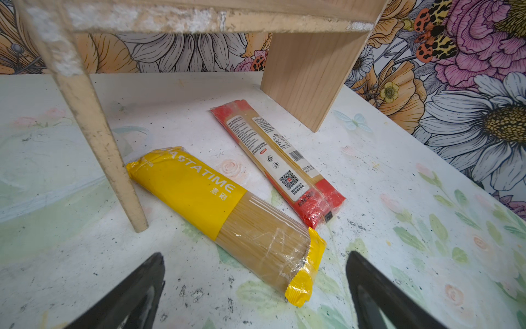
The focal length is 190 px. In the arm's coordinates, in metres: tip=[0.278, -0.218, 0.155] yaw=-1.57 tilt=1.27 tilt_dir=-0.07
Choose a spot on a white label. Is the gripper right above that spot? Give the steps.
White label: at (272, 162)
Spot straight below the gripper: (225, 314)
Offset right in the picture ≈ 0.056 m
Offset up in the picture ≈ 0.187 m
Picture right, in the arm's axes = (cos(yaw), sin(yaw)) = (cos(-1.57), sin(-1.57)) = (0.001, -1.000)
Picture up, in the arm's axes = (-sin(yaw), cos(yaw)) = (1.000, 0.001)
Move = offset right × picture right + offset up × picture up = 0.056 × (0.001, -1.000) + 0.187 × (1.000, 0.001) = (0.187, -0.056) m
Goal = tip + move = (0.278, -0.218) + (0.187, -0.056) = (0.465, -0.274) m
Distance to move = √(0.187² + (-0.056)²) = 0.195 m
Lined up (within 0.02 m)? 0.195 ≥ 0.02, so no
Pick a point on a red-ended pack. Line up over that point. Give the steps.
Red-ended pack: at (309, 193)
Spot straight below the gripper: (225, 314)
Offset right in the picture ≈ 0.110 m
Offset up in the picture ≈ 0.135 m
Picture right, in the arm's axes = (cos(yaw), sin(yaw)) = (cos(-1.57), sin(-1.57)) = (0.001, -1.000)
Picture up, in the arm's axes = (-sin(yaw), cos(yaw)) = (1.000, 0.001)
Move = offset right × picture right + offset up × picture up = 0.110 × (0.001, -1.000) + 0.135 × (1.000, 0.001) = (0.135, -0.110) m
Goal = tip + move = (0.278, -0.218) + (0.135, -0.110) = (0.413, -0.328) m
Distance to move = √(0.135² + (-0.110)²) = 0.174 m
Lined up already (within 0.02 m)? 0.174 ≥ 0.02, so no
